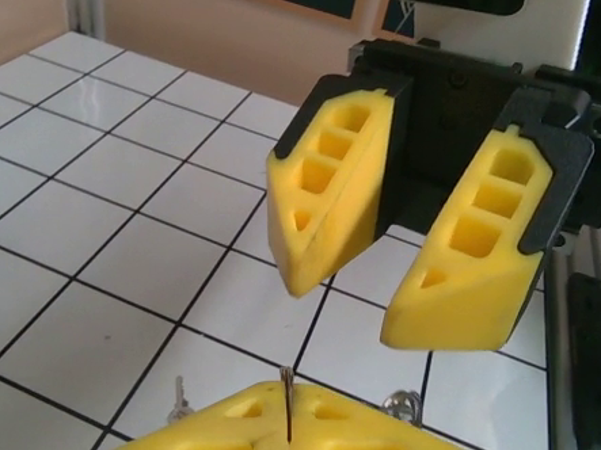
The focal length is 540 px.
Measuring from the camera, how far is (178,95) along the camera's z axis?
697 millimetres

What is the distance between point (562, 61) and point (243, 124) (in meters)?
0.53

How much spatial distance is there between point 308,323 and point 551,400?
0.21m

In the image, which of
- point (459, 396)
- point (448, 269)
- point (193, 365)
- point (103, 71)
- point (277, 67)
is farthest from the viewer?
point (277, 67)

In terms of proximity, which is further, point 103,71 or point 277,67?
point 277,67

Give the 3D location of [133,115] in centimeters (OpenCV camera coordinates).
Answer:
(-20.3, -13.3, 64.2)

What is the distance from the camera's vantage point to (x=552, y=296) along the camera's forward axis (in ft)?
1.77

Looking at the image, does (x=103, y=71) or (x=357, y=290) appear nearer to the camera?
(x=357, y=290)

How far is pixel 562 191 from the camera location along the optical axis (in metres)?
0.14

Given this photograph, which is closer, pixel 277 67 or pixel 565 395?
pixel 565 395

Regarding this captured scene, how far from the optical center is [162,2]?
779 mm

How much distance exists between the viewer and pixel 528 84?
159mm

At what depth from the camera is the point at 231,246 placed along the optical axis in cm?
50.9

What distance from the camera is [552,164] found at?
0.459 ft

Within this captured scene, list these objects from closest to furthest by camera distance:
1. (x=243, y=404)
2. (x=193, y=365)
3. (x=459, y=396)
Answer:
1. (x=243, y=404)
2. (x=193, y=365)
3. (x=459, y=396)

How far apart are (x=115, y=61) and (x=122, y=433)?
546 mm

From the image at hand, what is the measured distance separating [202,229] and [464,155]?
1.216ft

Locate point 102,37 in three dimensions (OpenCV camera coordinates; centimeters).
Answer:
(-31.8, -30.1, 83.9)

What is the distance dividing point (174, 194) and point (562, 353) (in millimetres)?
394

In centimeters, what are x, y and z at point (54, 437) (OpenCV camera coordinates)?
(-16.2, 14.0, 34.7)

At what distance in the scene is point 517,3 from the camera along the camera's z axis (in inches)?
5.69

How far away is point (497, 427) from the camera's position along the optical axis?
0.42 meters

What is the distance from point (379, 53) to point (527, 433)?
1.173 ft
